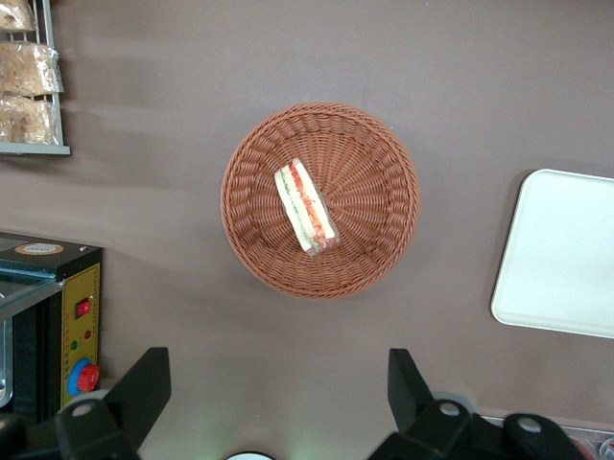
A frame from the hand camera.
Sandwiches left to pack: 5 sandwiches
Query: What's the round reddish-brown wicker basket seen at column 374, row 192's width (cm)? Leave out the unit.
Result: 29.3
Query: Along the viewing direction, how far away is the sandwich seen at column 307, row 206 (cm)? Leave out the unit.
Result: 51.1
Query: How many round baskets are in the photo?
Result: There is one round basket.
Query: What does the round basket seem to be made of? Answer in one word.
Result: Wicker
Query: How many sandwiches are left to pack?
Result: There are 5 sandwiches left to pack.
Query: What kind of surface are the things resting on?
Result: A plain grey-brown tabletop
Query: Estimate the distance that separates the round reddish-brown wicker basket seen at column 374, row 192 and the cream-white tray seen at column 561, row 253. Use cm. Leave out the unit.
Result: 33.2
